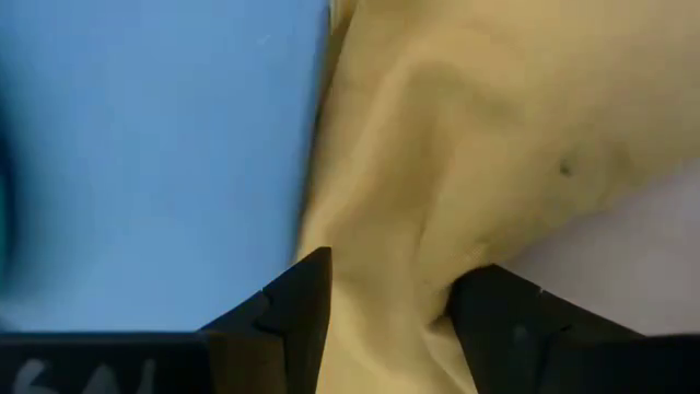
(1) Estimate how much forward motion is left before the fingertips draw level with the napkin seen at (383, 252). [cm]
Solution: 1.7
